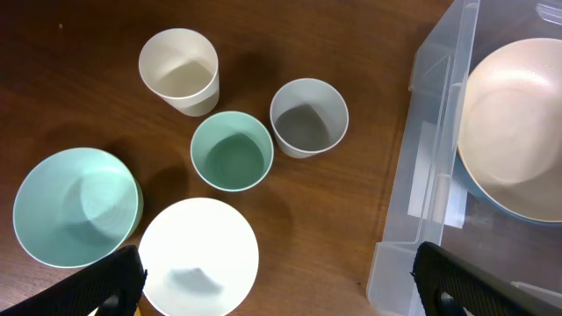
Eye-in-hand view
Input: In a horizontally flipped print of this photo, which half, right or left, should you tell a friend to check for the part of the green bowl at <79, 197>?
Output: Right
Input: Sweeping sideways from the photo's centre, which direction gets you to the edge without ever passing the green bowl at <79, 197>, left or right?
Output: Right
